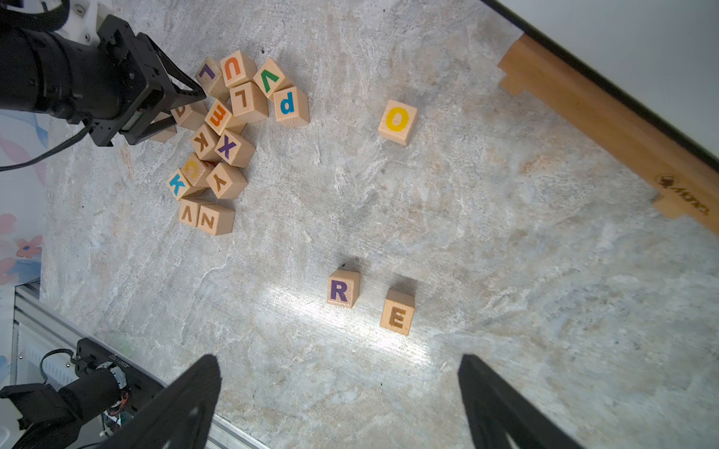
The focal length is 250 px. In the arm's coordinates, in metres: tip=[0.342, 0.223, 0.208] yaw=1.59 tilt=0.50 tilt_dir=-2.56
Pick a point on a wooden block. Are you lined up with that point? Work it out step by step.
Wooden block: at (398, 122)
Spot straight below the gripper: (394, 265)
Error right in the image: about 0.005 m
Error up in the image: about 0.136 m
Image right, in the arm's axes = (cos(yaw), sin(yaw)) = (cos(1.59), sin(1.59)) = (-0.019, 1.000)
Image up, in the arm's axes = (-sin(yaw), cos(yaw)) = (-1.000, -0.019)
Move = error right * image right + error up * image up = 0.005 * (-0.019, 1.000) + 0.136 * (-1.000, -0.019) = (-0.136, 0.002) m
Goal = tip + move = (0.342, 0.223) + (-0.136, 0.002) = (0.206, 0.225) m
Distance to move = sqrt((-0.136)^2 + 0.002^2) = 0.136 m
Lined up (within 0.02 m)? 0.136 >= 0.02, so no
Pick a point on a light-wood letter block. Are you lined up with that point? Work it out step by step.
Light-wood letter block: at (225, 180)
Spot straight below the gripper: (394, 265)
Error right in the image: about -0.198 m
Error up in the image: about 0.089 m
Image right, in the arm's axes = (cos(yaw), sin(yaw)) = (cos(1.59), sin(1.59)) = (-0.019, 1.000)
Image up, in the arm's axes = (-sin(yaw), cos(yaw)) = (-1.000, -0.019)
Move = error right * image right + error up * image up = -0.198 * (-0.019, 1.000) + 0.089 * (-1.000, -0.019) = (-0.085, -0.200) m
Goal = tip + move = (0.342, 0.223) + (-0.085, -0.200) = (0.257, 0.023) m
Distance to move = sqrt((-0.085)^2 + (-0.200)^2) = 0.217 m
Lined up (within 0.02 m)? 0.217 >= 0.02, so no
